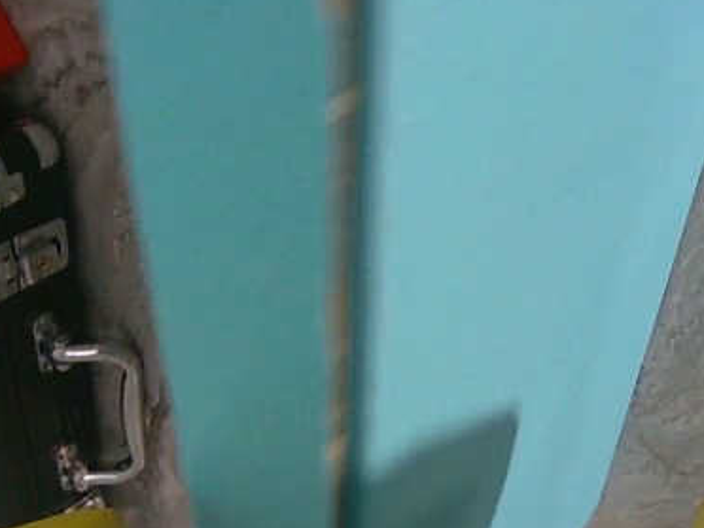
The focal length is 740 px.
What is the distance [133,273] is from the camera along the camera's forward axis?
33.6 cm

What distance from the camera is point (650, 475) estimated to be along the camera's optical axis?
0.706 ft

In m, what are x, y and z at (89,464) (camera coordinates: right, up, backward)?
(-0.146, -0.112, -0.422)

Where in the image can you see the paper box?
(553, 150)

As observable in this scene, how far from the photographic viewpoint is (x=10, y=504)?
392mm

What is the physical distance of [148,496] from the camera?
43.8 cm

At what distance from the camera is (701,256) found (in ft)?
0.576

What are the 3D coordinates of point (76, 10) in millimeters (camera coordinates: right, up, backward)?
(-100, 93, -276)

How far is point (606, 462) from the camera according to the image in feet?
0.692

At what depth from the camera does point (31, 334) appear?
0.344 metres

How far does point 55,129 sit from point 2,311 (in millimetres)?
81

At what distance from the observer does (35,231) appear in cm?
31.6
